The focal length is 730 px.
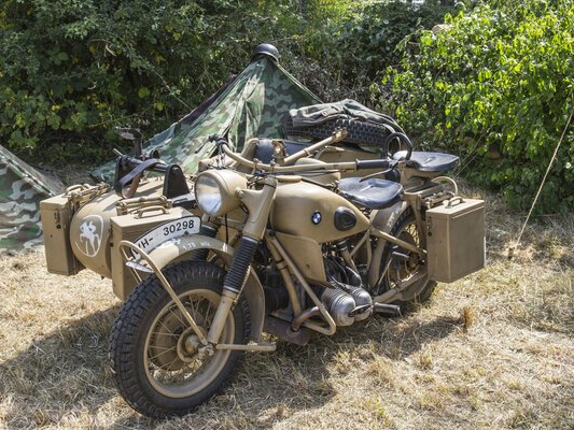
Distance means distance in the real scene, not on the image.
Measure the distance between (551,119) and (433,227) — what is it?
2156mm

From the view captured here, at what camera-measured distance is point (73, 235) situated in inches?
142

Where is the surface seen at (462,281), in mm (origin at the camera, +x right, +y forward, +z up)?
(1099, 4562, -415)

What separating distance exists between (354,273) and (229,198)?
2.79 ft

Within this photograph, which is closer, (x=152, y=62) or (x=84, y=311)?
(x=84, y=311)

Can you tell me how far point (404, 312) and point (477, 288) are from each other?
1.97 feet

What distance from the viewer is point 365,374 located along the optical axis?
11.3ft

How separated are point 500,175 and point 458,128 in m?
0.69

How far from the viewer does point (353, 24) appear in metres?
8.04

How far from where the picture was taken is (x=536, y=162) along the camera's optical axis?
5.53m

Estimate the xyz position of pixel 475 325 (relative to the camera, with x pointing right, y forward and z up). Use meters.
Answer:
(1.02, 3.96, -0.60)

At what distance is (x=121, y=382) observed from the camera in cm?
284

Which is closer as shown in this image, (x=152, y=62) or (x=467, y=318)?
(x=467, y=318)

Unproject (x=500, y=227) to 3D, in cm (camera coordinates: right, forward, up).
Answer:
(160, 546, -9)

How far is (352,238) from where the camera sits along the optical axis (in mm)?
3654

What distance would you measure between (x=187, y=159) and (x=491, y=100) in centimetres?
241

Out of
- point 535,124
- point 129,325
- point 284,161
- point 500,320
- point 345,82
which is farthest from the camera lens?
point 345,82

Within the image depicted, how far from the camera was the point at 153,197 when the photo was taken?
350cm

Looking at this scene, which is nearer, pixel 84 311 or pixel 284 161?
pixel 284 161

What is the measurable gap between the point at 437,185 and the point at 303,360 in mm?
1302

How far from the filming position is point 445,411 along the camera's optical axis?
122 inches

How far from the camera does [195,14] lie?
720 centimetres

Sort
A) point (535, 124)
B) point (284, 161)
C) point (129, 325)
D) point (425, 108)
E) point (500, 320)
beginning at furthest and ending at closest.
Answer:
point (425, 108)
point (535, 124)
point (500, 320)
point (284, 161)
point (129, 325)
